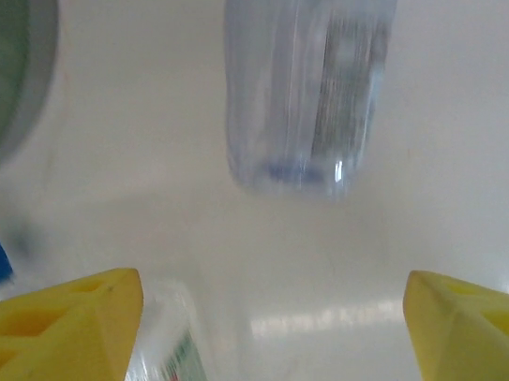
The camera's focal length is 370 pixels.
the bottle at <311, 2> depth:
0.149 m
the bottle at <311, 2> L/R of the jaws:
Right
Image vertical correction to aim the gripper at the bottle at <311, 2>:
Up
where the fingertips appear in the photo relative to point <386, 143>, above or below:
Below
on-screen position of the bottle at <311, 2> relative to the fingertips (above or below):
Above
